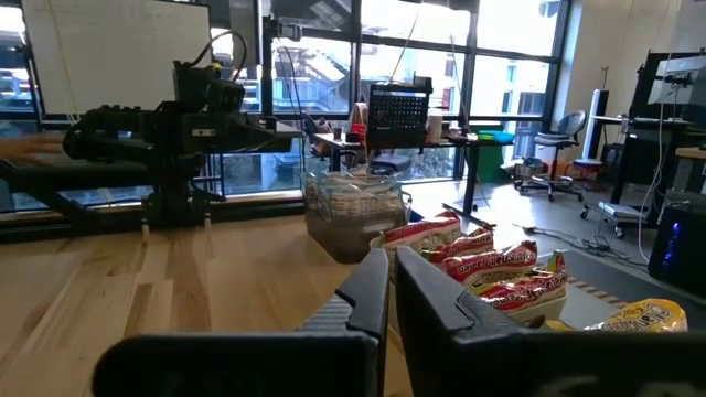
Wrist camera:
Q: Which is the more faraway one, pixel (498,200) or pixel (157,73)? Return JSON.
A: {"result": "pixel (498,200)"}
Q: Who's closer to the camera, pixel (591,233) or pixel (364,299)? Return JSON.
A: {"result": "pixel (364,299)"}
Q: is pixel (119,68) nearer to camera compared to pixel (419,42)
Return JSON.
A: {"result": true}
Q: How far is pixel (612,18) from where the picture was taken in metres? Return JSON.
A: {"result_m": 4.50}
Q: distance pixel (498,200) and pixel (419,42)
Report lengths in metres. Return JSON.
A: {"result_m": 1.99}
